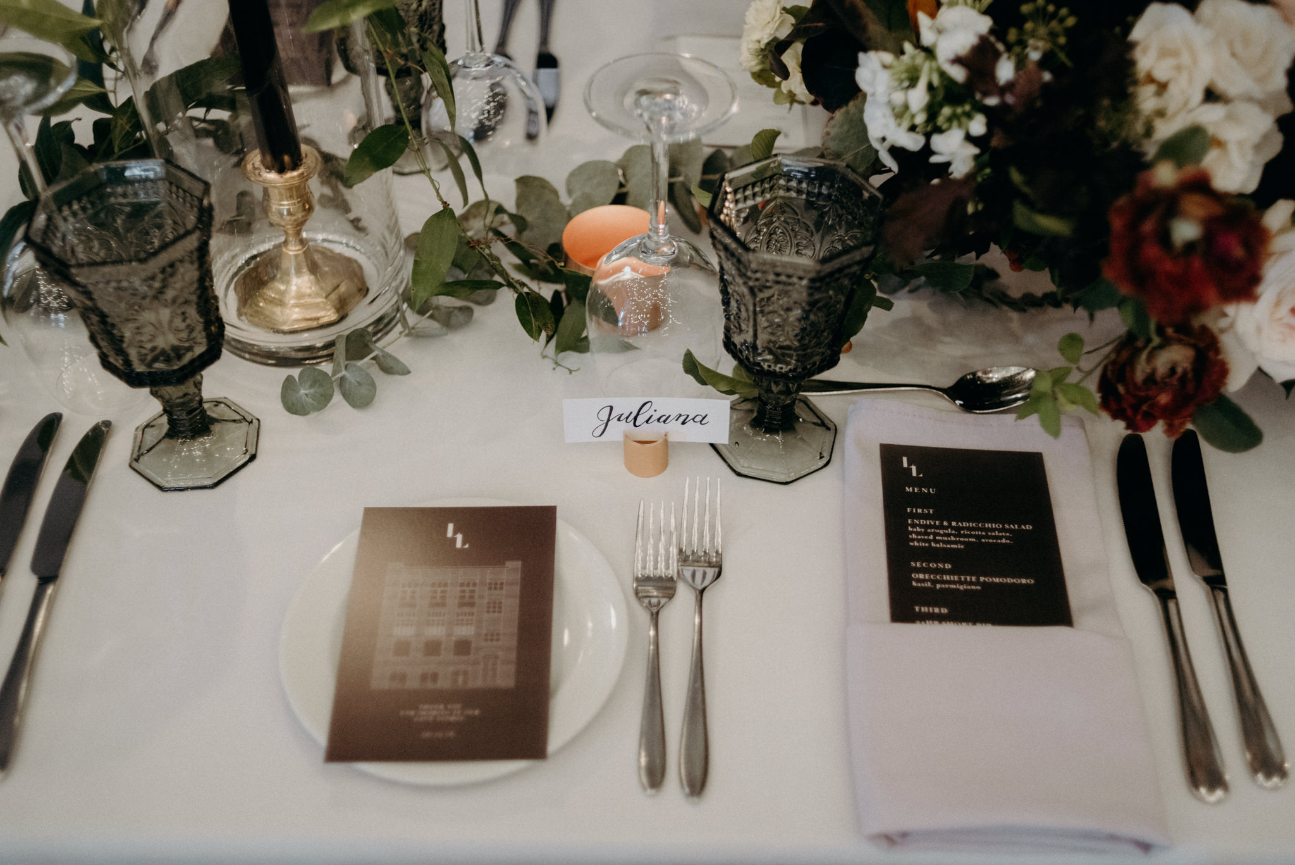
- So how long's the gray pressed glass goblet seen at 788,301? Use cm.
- Around 16.6 centimetres long.
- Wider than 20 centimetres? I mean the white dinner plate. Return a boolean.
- false
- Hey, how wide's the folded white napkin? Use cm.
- Close to 13.0 centimetres.
